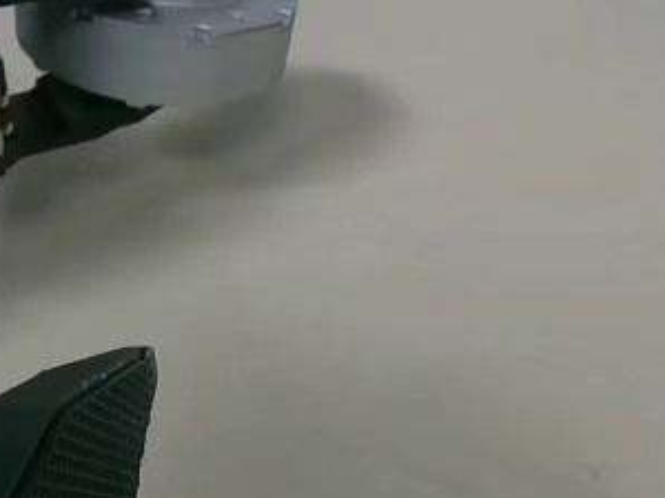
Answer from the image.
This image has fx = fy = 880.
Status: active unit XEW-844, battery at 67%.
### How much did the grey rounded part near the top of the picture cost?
The photo gives no way to tell what it cost.

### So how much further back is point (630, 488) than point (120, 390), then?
around 9.2 cm

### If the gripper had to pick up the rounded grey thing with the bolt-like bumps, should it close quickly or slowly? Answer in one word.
Slowly

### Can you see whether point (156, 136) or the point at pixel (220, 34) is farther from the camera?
point (156, 136)

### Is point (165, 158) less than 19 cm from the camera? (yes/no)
no

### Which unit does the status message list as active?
Unit XEW-844

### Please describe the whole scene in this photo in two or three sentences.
The photo shows a mostly bare, pale surface with soft shadows across its left side. A rounded grey object with small bolt-like bumps is partly in view at the top left, next to a dark piece. A dark, ridged gripper finger pokes in at the bottom left.

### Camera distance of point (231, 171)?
around 31.4 cm

